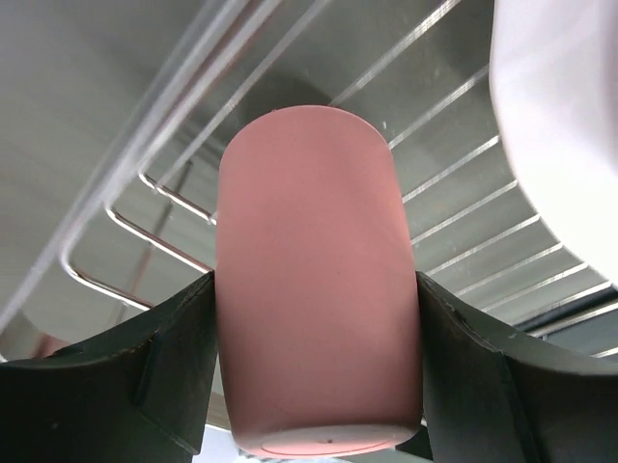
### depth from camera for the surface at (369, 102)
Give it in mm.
175 mm

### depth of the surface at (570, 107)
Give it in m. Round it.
0.10 m

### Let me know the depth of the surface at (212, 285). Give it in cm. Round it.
13 cm

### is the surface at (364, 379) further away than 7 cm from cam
yep

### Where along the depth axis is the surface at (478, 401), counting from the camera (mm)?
81 mm

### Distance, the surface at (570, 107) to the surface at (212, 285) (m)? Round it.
0.12 m

